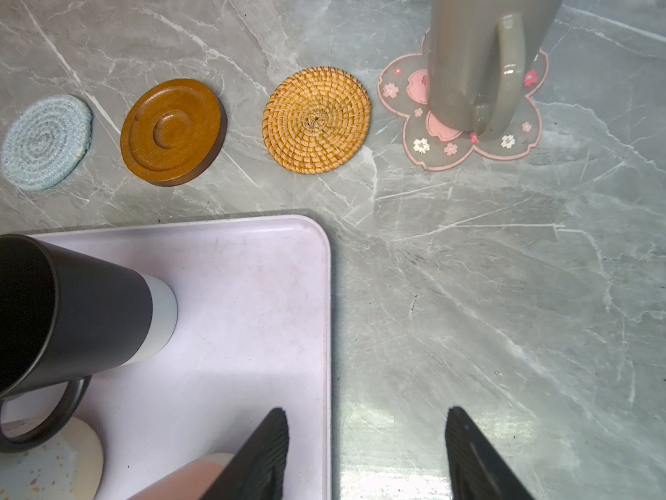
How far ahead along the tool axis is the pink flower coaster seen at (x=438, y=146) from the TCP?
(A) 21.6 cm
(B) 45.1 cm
A
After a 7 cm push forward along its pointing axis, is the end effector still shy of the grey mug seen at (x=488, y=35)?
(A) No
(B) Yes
B
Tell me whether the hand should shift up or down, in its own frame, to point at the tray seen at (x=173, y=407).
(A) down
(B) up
A
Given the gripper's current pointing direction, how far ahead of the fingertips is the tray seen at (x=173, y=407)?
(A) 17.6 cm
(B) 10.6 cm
B
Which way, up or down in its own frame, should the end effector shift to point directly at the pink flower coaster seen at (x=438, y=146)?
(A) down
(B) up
B
